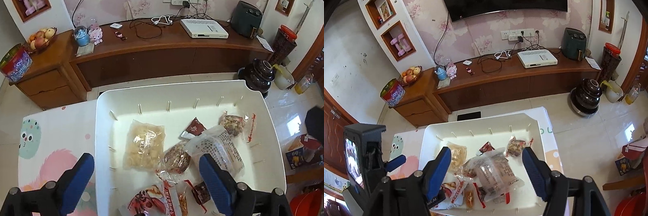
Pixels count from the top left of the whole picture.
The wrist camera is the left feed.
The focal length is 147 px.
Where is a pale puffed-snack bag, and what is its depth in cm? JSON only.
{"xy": [145, 145], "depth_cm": 25.1}
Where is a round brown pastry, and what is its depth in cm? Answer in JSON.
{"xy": [176, 159], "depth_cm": 24.0}
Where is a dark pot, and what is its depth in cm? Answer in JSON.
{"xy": [259, 74], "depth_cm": 83.8}
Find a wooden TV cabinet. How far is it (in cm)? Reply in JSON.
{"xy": [170, 55], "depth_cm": 93.8}
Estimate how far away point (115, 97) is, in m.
0.251
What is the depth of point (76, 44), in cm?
90.0
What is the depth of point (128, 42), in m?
0.877
